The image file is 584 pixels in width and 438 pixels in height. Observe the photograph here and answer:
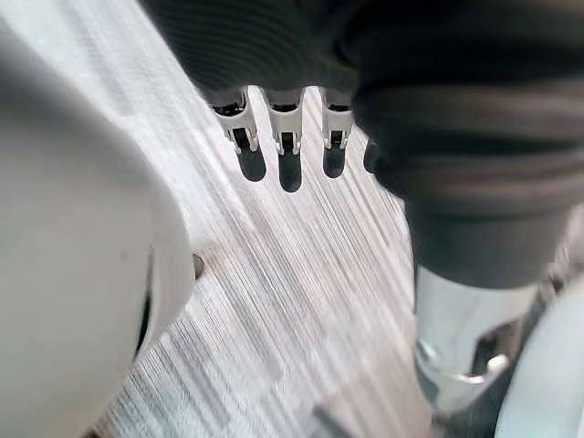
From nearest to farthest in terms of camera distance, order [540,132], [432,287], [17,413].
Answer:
[540,132], [432,287], [17,413]

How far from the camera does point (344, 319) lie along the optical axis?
0.642 m

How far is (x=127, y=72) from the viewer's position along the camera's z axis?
51.2 cm

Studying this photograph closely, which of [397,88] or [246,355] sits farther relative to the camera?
[246,355]

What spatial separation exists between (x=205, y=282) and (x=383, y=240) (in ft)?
1.507

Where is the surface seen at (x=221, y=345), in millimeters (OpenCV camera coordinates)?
(-149, 227, 522)

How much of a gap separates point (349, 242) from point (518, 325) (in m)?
0.617

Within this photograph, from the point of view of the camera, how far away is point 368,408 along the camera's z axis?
633 mm

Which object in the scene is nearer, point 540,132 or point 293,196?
point 540,132

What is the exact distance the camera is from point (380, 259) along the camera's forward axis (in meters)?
0.717

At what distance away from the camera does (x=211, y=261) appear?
537 mm

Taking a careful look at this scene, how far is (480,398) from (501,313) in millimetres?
952

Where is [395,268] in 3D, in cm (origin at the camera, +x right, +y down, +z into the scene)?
(25.8, 11.4, 73.3)

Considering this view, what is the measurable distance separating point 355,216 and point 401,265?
0.636ft

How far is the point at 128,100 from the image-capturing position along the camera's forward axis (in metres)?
0.506

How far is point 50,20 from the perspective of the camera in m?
0.467

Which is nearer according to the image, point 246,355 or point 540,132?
point 540,132

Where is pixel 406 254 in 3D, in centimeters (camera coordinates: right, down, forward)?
(29.8, 7.8, 76.0)

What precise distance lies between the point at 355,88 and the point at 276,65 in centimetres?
1.8

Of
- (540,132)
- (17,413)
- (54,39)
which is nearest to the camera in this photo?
(540,132)

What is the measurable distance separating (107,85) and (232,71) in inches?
22.90

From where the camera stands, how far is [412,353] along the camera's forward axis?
0.714 m

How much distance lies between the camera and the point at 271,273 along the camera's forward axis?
0.585 m
